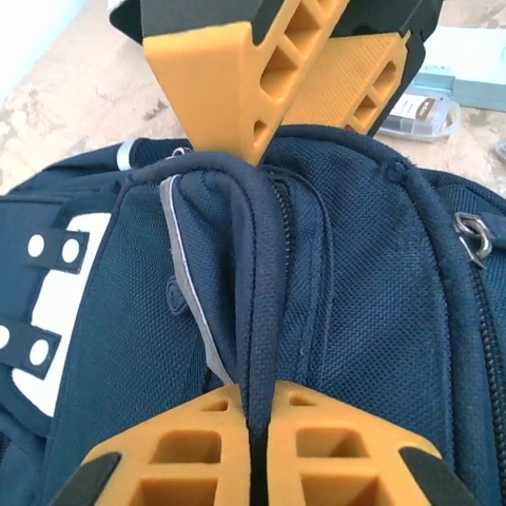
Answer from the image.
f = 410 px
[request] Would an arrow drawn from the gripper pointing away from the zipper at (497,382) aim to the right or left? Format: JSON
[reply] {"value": "left"}
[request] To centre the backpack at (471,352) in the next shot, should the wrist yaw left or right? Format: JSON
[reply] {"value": "right"}
